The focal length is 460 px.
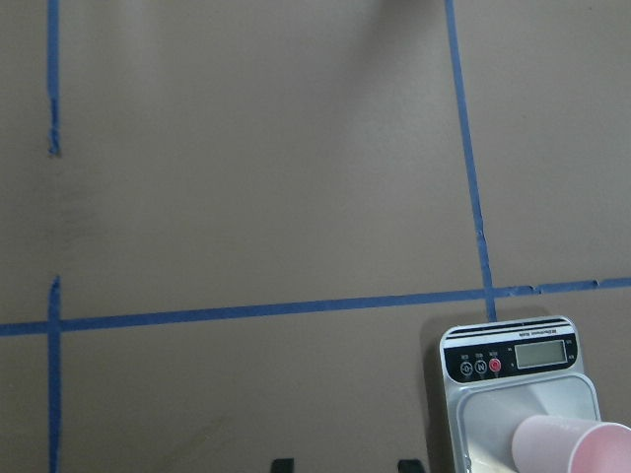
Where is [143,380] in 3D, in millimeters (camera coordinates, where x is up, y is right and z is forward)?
(-120, -147, 390)

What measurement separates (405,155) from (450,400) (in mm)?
240

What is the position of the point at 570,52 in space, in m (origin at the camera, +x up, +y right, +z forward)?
(0.216, 0.294, 0.527)

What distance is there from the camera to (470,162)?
48.2 centimetres

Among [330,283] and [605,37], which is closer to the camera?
[330,283]

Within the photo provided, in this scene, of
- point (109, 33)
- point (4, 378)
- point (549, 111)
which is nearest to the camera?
point (4, 378)

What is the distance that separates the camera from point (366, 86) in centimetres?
47.2

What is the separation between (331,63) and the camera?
468 mm

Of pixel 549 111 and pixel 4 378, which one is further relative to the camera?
pixel 549 111

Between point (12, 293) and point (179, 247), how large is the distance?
5.48 inches

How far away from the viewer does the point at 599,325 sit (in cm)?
48.2

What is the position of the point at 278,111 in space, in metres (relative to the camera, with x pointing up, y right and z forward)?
(0.125, -0.037, 0.449)

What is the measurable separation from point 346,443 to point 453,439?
3.72 inches

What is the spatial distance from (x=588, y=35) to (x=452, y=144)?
0.232 m

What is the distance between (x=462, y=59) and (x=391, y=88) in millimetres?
92

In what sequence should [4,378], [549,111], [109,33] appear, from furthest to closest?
[549,111] > [109,33] > [4,378]

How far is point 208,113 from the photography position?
0.435m

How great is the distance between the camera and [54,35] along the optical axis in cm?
41.7

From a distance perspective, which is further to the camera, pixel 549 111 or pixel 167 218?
pixel 549 111

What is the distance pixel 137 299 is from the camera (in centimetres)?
39.8

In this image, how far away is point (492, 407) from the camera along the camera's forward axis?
1.347 ft

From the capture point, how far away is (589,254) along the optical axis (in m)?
0.492

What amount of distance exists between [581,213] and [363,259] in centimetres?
25.3
